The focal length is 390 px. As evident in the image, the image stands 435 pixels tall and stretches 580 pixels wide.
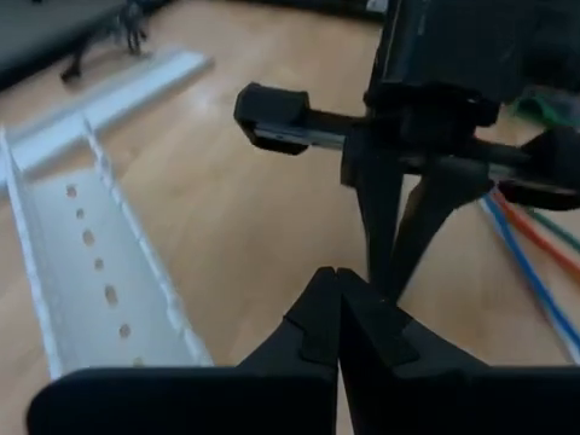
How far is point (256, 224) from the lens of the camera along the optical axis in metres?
0.264

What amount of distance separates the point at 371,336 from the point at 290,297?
0.514ft

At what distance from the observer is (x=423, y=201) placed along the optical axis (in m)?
0.177

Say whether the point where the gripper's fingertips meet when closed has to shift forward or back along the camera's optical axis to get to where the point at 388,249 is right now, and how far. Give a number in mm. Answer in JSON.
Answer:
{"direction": "forward", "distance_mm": 65}

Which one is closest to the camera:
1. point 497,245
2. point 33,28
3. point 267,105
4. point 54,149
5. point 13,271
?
point 267,105

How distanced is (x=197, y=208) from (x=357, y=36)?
0.384m

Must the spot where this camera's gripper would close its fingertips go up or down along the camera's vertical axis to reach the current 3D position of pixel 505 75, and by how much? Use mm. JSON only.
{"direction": "up", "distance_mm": 72}

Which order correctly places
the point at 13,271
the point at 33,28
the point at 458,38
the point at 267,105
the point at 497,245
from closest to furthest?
the point at 458,38
the point at 267,105
the point at 13,271
the point at 497,245
the point at 33,28

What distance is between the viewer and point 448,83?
5.84 inches

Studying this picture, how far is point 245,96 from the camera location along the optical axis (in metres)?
0.183

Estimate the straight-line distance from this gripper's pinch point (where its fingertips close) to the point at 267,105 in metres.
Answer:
0.105

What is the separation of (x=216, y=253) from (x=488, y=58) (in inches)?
6.95

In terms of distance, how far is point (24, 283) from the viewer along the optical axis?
22.2 centimetres

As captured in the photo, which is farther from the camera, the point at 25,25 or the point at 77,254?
the point at 25,25

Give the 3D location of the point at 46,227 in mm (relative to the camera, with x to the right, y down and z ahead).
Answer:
(-154, 7, 252)

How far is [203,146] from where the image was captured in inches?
12.84

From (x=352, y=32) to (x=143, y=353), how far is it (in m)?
0.500

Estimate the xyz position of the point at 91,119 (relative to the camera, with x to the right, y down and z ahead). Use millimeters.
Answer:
(-170, -84, 341)

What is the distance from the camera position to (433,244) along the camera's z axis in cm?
25.8

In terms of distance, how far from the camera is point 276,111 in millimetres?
181

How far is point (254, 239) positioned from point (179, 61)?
279mm

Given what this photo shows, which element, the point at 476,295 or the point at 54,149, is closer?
the point at 476,295

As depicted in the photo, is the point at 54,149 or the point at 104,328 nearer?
the point at 104,328

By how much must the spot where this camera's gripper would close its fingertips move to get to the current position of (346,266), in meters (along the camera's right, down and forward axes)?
(0.021, 0.010, 0.132)

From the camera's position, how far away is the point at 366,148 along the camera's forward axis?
0.588ft

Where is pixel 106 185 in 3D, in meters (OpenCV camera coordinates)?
(-0.131, -0.023, 0.284)

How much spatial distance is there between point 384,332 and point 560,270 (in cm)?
23.9
